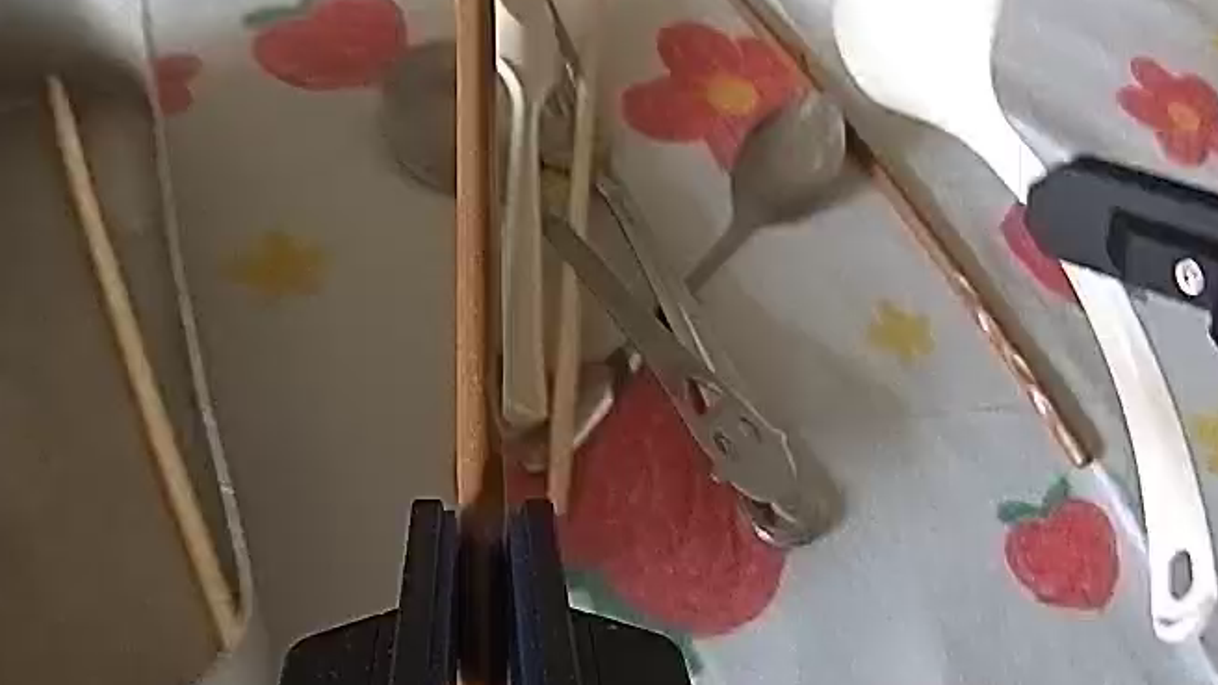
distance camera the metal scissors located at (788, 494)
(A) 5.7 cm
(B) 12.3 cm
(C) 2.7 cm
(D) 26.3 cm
D
